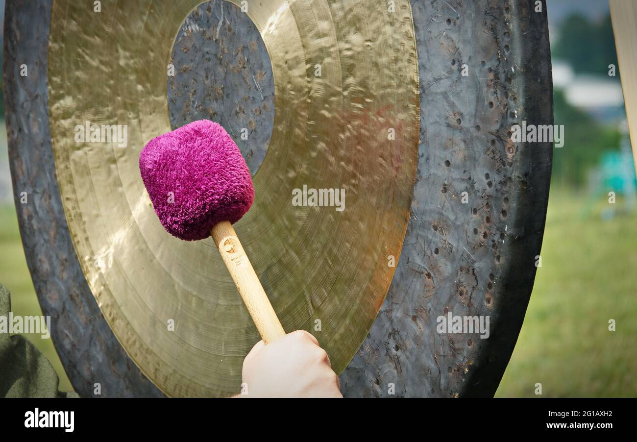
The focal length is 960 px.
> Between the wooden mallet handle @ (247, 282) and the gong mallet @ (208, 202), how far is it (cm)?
8.0 cm
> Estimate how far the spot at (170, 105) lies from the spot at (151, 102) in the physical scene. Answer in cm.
3.4 cm
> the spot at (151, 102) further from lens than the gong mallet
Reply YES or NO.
YES
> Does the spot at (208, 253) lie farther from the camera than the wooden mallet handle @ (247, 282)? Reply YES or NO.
YES
